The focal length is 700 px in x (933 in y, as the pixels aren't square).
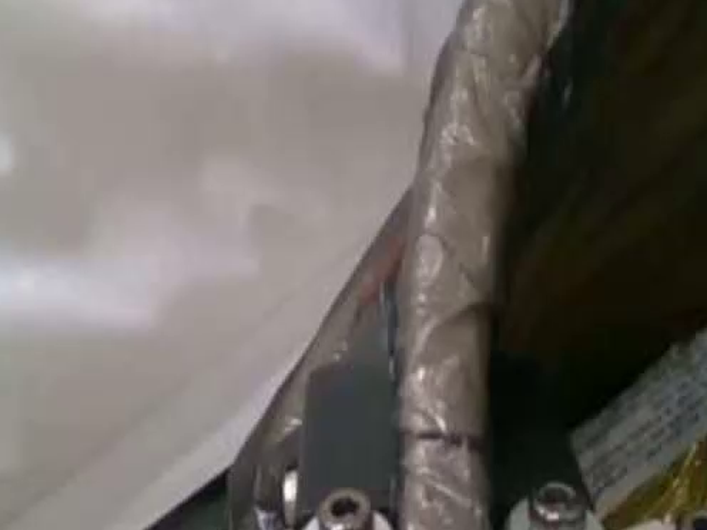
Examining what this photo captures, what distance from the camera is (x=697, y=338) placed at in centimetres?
22.0

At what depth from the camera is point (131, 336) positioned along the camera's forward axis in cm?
30.8

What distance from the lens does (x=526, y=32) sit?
0.119 m

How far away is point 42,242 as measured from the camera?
0.909 feet

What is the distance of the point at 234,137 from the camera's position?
0.300 m

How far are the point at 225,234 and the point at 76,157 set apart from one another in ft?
0.223

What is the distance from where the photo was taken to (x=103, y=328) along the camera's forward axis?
11.80 inches

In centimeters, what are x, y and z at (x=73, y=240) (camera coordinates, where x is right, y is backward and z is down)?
(-11.4, -28.2, -0.7)

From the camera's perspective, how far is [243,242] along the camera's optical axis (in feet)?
1.043

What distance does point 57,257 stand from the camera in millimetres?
282

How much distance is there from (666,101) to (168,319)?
0.712ft

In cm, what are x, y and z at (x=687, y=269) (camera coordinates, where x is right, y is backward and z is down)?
(10.4, -21.8, 0.1)

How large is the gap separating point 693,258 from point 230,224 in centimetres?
18.8

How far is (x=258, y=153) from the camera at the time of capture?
0.307m

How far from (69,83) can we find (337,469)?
0.204 metres

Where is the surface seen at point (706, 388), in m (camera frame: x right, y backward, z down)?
(0.109, -0.214, 0.029)
